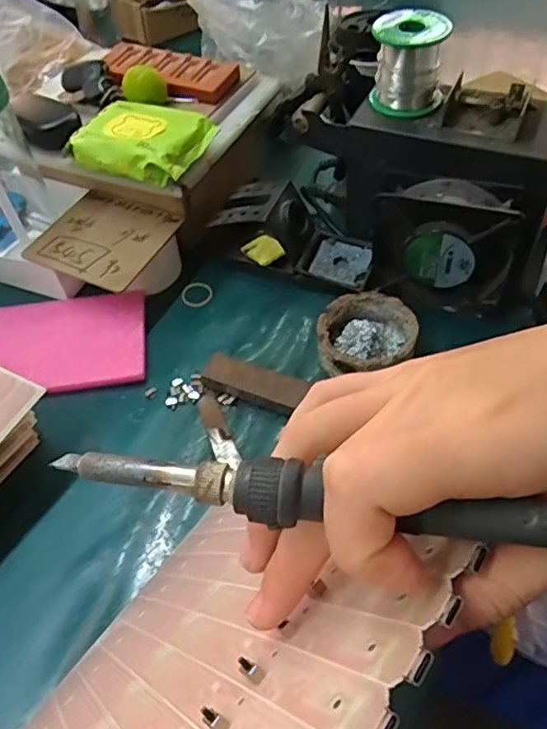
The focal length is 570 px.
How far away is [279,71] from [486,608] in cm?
66.6

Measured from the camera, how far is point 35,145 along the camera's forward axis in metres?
0.571

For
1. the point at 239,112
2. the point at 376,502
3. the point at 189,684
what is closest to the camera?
the point at 376,502

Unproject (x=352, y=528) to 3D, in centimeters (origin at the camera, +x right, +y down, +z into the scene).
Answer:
(2.0, 4.1, 14.5)

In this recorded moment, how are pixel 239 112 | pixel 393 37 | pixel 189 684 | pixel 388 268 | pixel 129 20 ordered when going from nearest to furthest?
pixel 189 684, pixel 393 37, pixel 388 268, pixel 239 112, pixel 129 20

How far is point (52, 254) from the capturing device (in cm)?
54.9

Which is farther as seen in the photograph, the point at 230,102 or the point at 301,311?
the point at 230,102

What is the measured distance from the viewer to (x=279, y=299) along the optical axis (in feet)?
1.865

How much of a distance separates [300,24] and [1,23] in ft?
1.262

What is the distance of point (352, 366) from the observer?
0.469 metres

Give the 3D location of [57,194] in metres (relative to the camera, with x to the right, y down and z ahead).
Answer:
(-0.299, -0.236, 0.799)

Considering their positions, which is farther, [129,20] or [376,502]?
[129,20]

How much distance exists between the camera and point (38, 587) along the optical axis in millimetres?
413

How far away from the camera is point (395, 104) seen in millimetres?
526

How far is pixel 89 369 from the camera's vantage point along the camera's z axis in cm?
50.9

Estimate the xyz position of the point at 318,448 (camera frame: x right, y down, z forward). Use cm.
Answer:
(1.4, 2.6, 18.1)

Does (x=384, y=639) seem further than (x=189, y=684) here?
No

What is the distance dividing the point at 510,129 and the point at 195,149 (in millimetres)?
284

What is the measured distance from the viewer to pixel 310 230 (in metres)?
0.579

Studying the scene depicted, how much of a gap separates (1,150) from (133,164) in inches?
6.20

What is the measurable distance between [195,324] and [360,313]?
0.159 m

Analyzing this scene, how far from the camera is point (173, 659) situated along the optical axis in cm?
24.7

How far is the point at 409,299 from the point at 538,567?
41.5 cm
